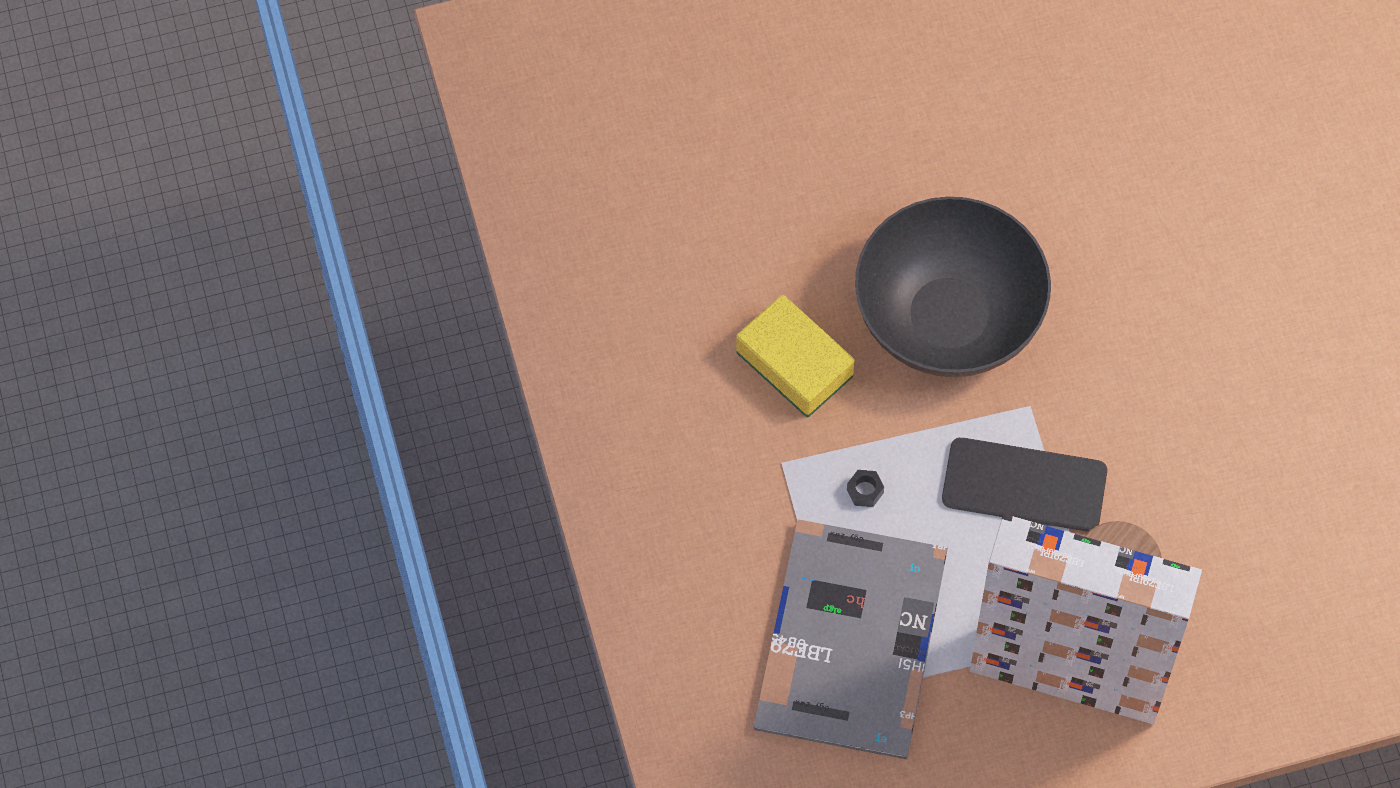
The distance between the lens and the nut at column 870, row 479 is 347 centimeters.
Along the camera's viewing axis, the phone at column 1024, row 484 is 347 centimeters out.
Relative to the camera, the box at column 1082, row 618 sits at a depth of 318 centimeters.
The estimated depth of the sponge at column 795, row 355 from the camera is 349 centimeters.
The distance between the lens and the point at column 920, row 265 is 357 centimeters.
